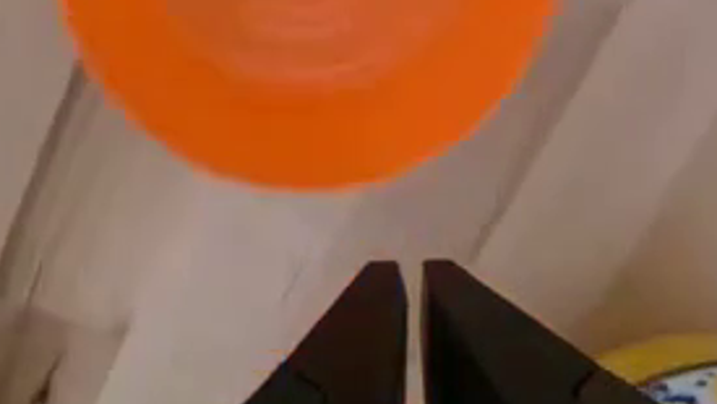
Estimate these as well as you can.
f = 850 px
Q1. Would you say the surface at 402,168 or the surface at 136,366 is farther from the camera?
A1. Of the surface at 402,168 and the surface at 136,366, the more distant from the viewpoint is the surface at 136,366.

Q2. Relative to the surface at 275,152, how far back does the surface at 577,329 sit, in mm?
A2. The depth of the surface at 577,329 minus the depth of the surface at 275,152 comes out to 70 mm.

Q3. is the surface at 16,319 further away than 100 mm from cam
A3. yes

Q4. Taking 200 mm as the threshold, is the surface at 207,272 beyond it from the camera?
A4. yes

Q5. What distance is the surface at 100,353 from the camera at, in mm?
A5. The surface at 100,353 sits 265 mm from the camera.

Q6. Find the real distance, not the image one, between the surface at 275,152 and the surface at 207,272. [mm]
A6. The actual distance between the surface at 275,152 and the surface at 207,272 is close to 67 mm.

Q7. What is the distance between the surface at 402,168 and the surface at 577,329, measured point to point, in mm?
A7. A straight line from the surface at 402,168 to the surface at 577,329 would be 112 mm long.

